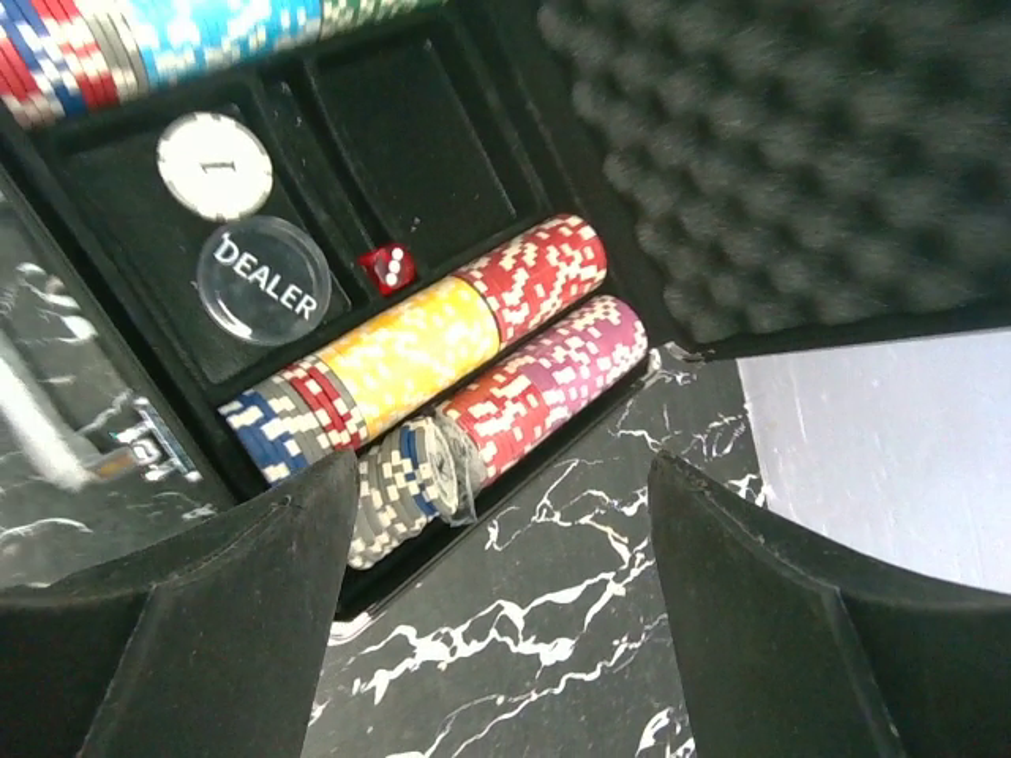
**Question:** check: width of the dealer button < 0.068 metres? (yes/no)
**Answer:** Yes

